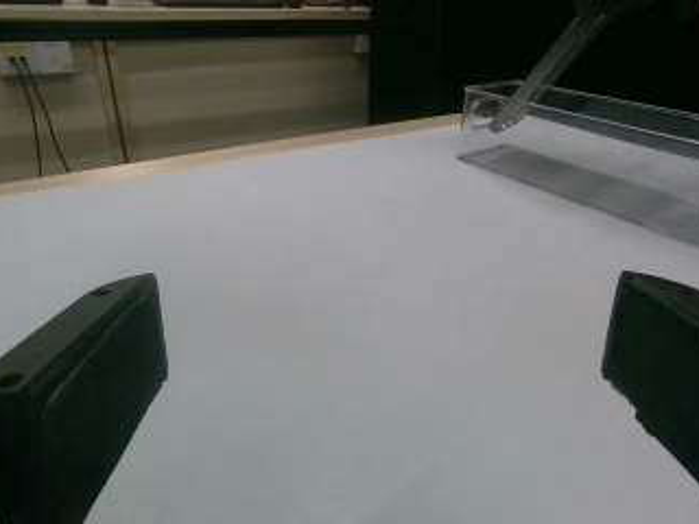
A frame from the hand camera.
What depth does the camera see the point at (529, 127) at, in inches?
The point at (529, 127) appears at a camera distance of 17 in.
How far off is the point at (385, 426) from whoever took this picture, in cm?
The distance between the lens and the point at (385, 426) is 20 cm.
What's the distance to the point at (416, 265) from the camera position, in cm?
Seen from the camera, the point at (416, 265) lies at a depth of 32 cm.
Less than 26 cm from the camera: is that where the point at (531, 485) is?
Yes
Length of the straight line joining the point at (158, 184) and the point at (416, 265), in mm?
Measured point to point, the point at (158, 184) and the point at (416, 265) are 236 mm apart.
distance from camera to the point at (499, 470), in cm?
From where the picture was taken, the point at (499, 470) is about 19 cm away.
